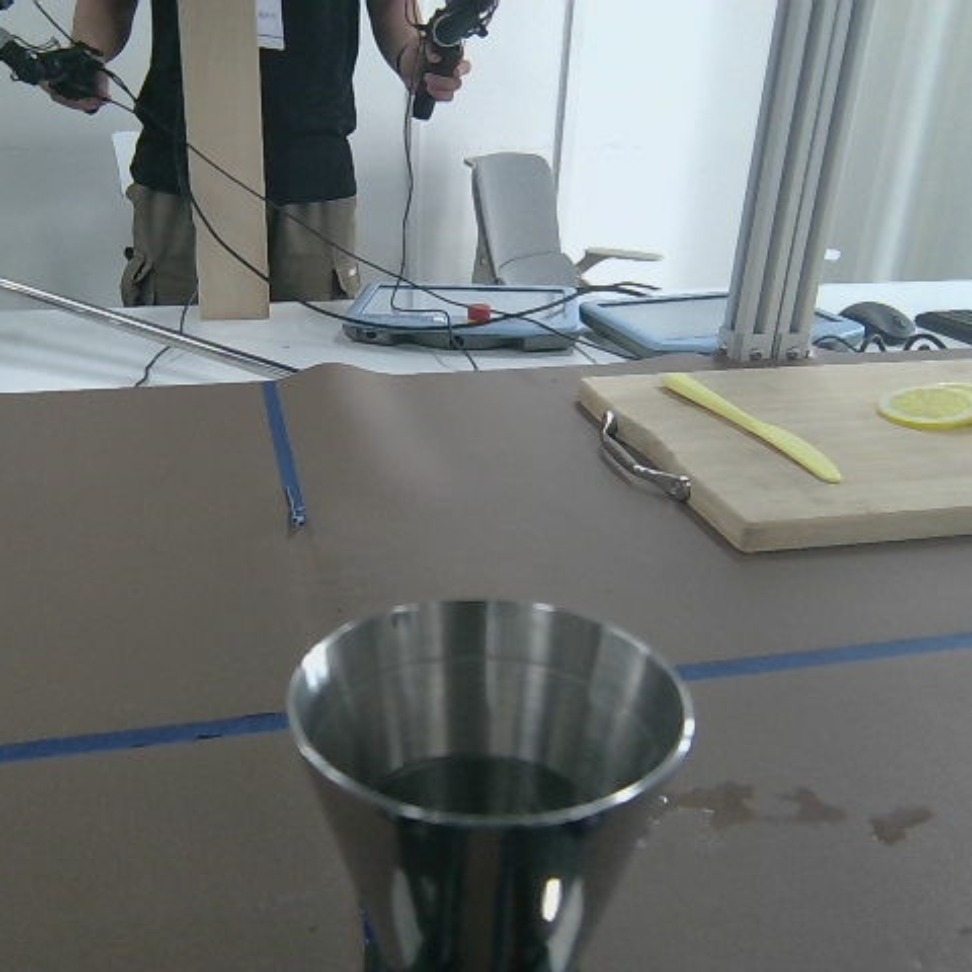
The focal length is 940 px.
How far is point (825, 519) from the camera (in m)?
0.465
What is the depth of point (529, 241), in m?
2.293
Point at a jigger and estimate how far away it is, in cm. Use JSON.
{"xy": [491, 744], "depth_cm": 21.6}
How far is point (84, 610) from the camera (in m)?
0.413
